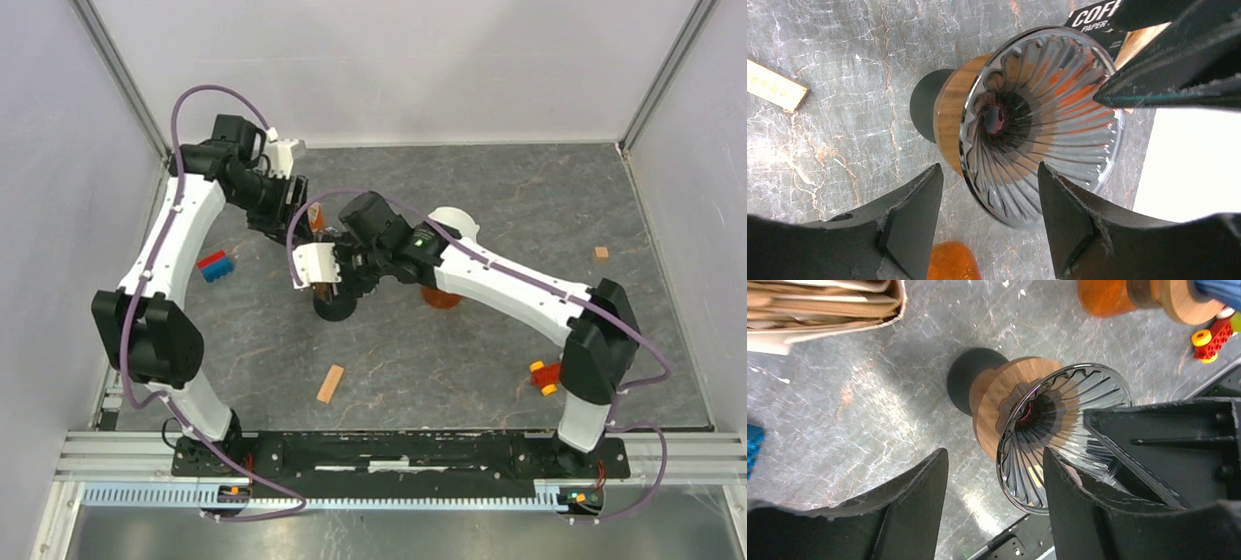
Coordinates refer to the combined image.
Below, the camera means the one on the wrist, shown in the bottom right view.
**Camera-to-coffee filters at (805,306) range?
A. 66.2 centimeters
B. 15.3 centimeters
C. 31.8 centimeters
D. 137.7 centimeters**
B

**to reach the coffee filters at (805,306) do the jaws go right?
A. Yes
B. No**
B

